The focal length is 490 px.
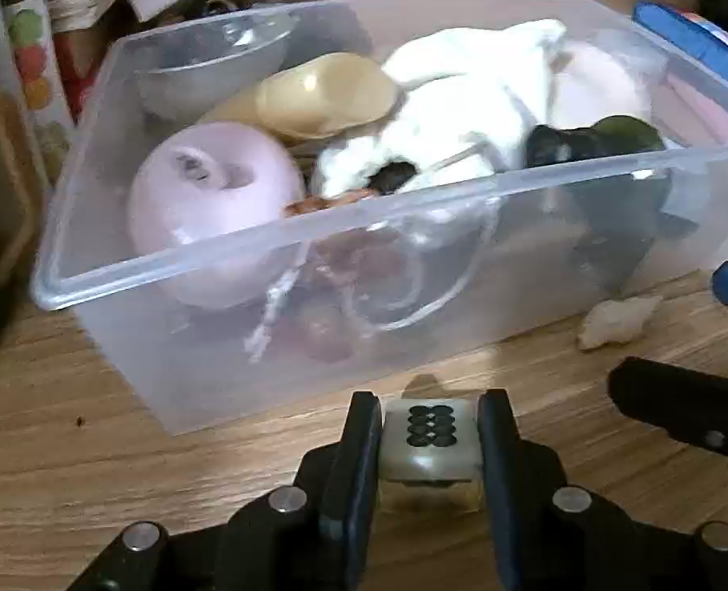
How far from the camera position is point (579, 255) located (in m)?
0.139

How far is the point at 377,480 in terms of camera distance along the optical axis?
0.099 m

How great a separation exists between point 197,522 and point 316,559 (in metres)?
0.072

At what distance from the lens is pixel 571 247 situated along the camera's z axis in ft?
0.437

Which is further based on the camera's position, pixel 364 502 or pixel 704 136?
pixel 704 136

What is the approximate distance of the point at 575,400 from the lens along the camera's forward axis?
0.491 feet

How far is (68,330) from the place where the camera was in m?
0.169

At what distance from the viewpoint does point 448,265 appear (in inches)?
4.75

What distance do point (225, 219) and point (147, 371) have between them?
48mm

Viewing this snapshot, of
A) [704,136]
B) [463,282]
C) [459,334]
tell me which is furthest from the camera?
[704,136]

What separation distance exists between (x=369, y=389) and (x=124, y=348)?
0.257ft

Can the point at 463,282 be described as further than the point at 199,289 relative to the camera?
Yes

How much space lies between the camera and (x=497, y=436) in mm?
95

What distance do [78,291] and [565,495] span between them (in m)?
0.096

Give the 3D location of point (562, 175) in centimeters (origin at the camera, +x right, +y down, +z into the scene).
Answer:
(4.6, -2.8, 10.6)

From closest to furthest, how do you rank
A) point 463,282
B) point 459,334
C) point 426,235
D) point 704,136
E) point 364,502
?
point 364,502
point 426,235
point 463,282
point 459,334
point 704,136

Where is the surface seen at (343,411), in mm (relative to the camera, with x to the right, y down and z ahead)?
(-7, 36, 150)

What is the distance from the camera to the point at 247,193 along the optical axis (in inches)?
5.52

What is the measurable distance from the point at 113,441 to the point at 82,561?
41mm

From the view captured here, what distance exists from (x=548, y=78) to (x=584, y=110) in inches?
0.86

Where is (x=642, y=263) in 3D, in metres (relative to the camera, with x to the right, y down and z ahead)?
(0.101, -0.011, 0.160)

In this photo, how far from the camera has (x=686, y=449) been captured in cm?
13.4
